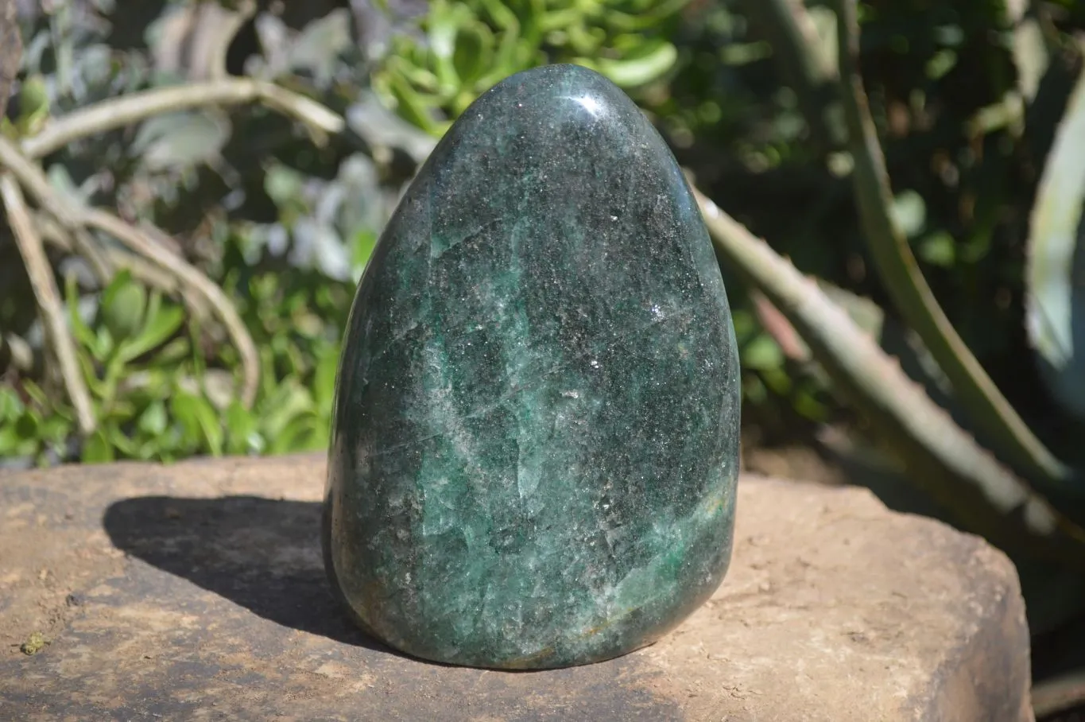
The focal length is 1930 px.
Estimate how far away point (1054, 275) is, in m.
0.817
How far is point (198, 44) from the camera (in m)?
0.902
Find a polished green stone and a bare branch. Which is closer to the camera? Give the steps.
Polished green stone: pixel (537, 391), depth ≈ 56.2 cm
Bare branch: pixel (180, 102), depth ≈ 82.7 cm
Compare the depths: 56.2 < 82.7
Closer to the camera: polished green stone
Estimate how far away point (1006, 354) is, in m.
1.013
